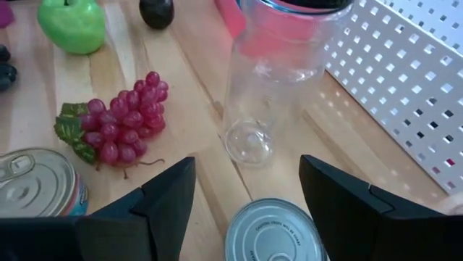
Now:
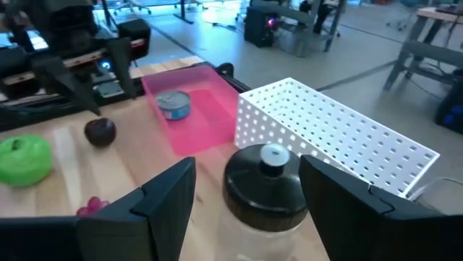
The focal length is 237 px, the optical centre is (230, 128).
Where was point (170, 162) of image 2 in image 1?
[233, 57]
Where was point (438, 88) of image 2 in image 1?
out of view
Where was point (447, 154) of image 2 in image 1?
out of view
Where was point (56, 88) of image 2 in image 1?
out of view
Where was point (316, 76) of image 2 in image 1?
hidden
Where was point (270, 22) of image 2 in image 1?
out of view
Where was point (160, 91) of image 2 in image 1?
out of view
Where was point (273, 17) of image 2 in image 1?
out of view
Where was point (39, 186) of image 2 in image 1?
[92, 58]
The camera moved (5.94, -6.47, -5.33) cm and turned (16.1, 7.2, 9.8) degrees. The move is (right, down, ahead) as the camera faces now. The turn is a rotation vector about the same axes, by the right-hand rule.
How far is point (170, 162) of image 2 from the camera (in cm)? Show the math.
Match in image 1: (233, 57)
Lens distortion: small
Corrected for the turn = (233, 57) rotated by (-16.1, -7.2, -9.8) degrees = (197, 128)
Disparity in y = 128 - 162 = -34 px
Pixels from centre = 128 - 128 = 0 px
Depth = (focal length * move down - pixels from centre * move ahead) / disparity = (237 * (-6.47) - 0 * (-5.33)) / (-34) = (-1533.39 - 0) / (-34) = -1533.39 / (-34) = 45.1 cm
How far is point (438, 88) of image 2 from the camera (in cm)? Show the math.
Match in image 1: out of view, so can't triangulate
Depth by eye: about 280.7 cm
